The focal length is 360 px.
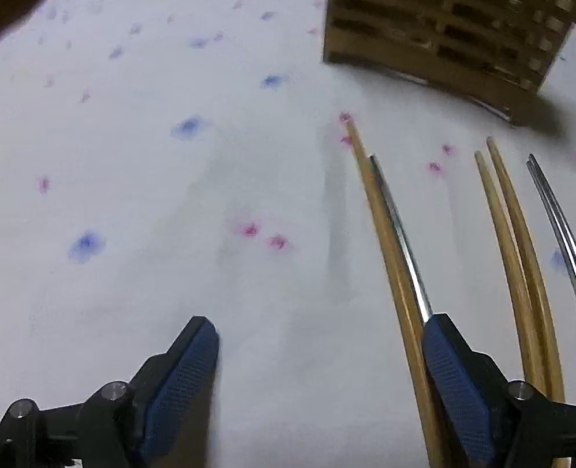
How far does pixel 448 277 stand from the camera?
0.444ft

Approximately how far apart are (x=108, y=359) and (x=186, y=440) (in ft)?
0.134

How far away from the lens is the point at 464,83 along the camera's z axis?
0.190 metres

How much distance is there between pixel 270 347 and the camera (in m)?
0.121

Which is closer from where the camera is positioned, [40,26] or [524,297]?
[524,297]

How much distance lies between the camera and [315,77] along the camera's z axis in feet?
0.667

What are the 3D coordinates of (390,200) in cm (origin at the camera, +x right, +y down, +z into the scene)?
(4.6, -1.5, 15.5)

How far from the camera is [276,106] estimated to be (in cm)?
18.7

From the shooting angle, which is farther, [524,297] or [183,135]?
[183,135]

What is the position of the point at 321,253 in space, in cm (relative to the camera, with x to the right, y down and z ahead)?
(1.3, 0.8, 14.0)

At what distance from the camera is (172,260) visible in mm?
137

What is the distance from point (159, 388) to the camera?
8.1 centimetres

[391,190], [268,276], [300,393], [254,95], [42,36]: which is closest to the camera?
[300,393]

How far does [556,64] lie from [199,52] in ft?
1.096

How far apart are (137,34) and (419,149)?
9.21 inches

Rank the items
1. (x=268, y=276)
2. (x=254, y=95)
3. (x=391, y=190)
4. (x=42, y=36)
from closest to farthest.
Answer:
(x=268, y=276) < (x=391, y=190) < (x=254, y=95) < (x=42, y=36)

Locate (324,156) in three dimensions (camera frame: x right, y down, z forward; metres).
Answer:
(0.017, -0.037, 0.168)

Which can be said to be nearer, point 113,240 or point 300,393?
point 300,393

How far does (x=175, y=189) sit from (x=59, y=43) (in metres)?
0.234

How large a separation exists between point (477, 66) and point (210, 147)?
0.535ft

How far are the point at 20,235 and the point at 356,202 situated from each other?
6.45 inches

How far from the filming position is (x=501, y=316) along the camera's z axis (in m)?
0.126

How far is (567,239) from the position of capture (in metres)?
0.146
